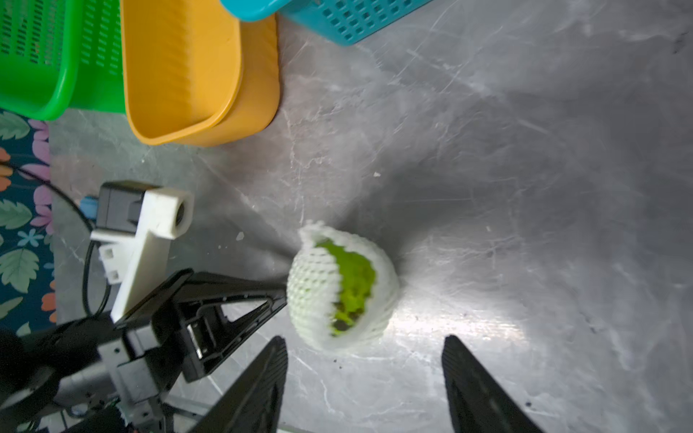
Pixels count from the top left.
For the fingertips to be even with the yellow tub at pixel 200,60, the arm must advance 29 cm.
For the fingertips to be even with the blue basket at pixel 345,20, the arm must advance 17 cm.
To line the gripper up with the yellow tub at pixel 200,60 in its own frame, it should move 20 cm to the left and 11 cm up.
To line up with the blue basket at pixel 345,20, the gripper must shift left.
